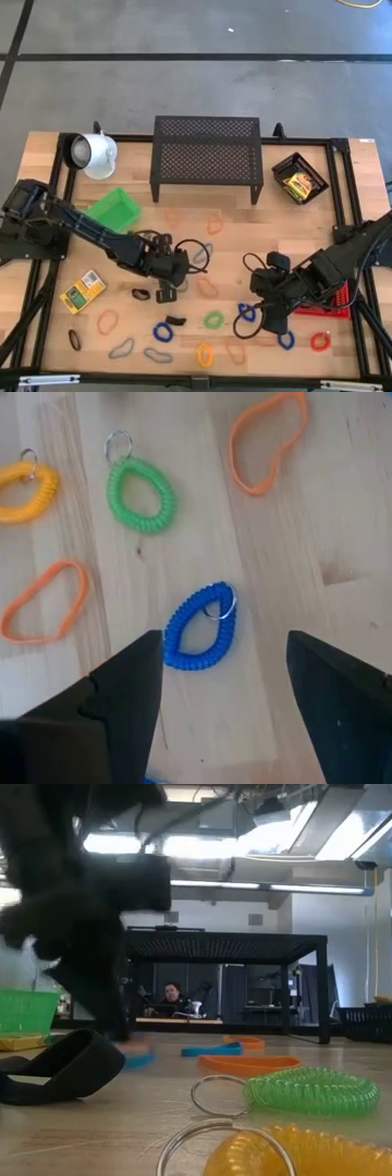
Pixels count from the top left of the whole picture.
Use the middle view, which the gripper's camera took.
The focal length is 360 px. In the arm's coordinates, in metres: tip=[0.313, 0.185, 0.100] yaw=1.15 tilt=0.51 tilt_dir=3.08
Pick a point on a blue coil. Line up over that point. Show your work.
Blue coil: at (200, 626)
Where the gripper would land: (249, 637)
Gap right in the picture: about -0.030 m
Gap up in the picture: about 0.006 m
Picture right, in the arm's axes = (cos(yaw), sin(yaw)) = (cos(1.15), sin(1.15)) = (0.408, 0.913)
Picture up, in the arm's axes = (-sin(yaw), cos(yaw)) = (-0.913, 0.408)
Move = gap right * picture right + gap up * picture up = -0.030 * (0.408, 0.913) + 0.006 * (-0.913, 0.408) = (-0.018, -0.025) m
New position = tip + move = (0.313, 0.185) + (-0.018, -0.025) = (0.295, 0.160) m
Distance to move = sqrt((-0.018)^2 + (-0.025)^2) = 0.031 m
Lined up before the move (within 0.02 m)? 0.031 >= 0.02, so no
